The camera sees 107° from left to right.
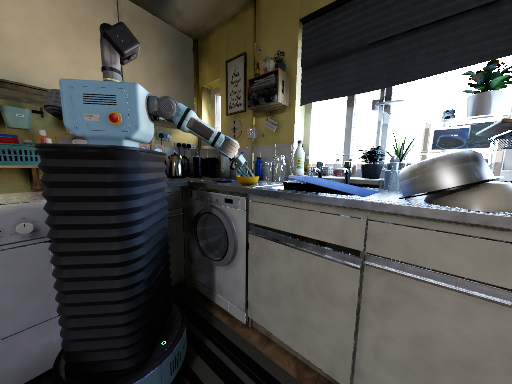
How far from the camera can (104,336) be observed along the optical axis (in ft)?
2.217

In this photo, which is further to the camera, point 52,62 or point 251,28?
point 251,28

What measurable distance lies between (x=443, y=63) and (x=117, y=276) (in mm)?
1728

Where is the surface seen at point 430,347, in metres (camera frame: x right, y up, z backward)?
(0.590, -0.526, -0.638)

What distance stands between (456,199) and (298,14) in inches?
60.63

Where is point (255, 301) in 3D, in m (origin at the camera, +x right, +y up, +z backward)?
(-0.003, -0.658, -1.134)

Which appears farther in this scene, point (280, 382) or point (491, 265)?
point (280, 382)

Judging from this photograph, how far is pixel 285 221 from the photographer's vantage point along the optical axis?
37.52 inches

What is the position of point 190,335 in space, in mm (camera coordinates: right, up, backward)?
(-398, -873, -1147)

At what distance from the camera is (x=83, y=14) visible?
115.2 cm

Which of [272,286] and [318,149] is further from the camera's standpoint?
[318,149]

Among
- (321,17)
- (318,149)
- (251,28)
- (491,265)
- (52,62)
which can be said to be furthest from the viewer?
(318,149)

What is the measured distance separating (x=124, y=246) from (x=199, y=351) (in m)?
0.814

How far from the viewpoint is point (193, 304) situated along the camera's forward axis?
140.5 centimetres

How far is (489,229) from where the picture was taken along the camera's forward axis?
0.534m

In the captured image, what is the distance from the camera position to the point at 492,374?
1.818 ft

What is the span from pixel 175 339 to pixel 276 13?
2197 mm

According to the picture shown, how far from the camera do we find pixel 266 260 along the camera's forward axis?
1048 millimetres

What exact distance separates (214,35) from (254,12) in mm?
536

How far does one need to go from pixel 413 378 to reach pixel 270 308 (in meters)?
0.617

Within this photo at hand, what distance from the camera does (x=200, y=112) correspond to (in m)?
2.161

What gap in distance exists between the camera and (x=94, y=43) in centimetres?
120.3

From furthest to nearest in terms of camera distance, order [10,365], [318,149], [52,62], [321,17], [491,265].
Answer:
1. [318,149]
2. [321,17]
3. [52,62]
4. [10,365]
5. [491,265]
